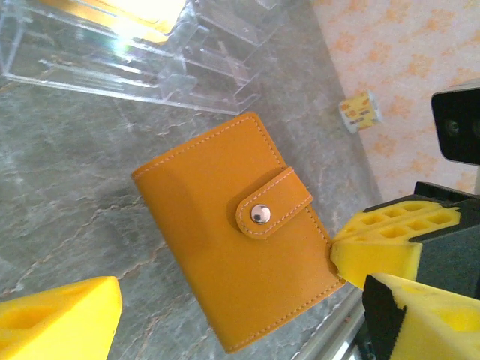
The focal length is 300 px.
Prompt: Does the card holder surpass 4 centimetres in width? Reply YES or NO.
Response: YES

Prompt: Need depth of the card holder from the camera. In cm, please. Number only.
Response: 14.7

